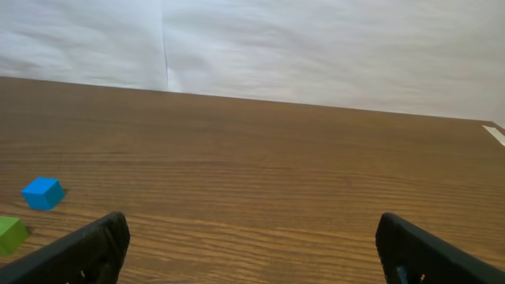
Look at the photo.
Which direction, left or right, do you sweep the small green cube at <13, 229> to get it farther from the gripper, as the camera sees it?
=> left
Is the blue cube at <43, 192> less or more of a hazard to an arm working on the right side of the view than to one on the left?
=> less
